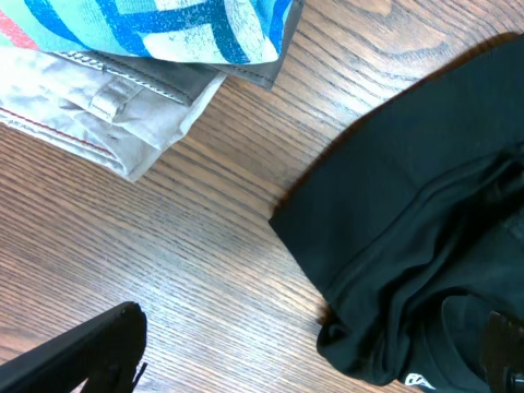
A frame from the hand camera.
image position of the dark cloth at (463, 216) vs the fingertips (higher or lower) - Higher.
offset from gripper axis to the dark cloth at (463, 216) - 9.0 cm to the right and 3.2 cm down.
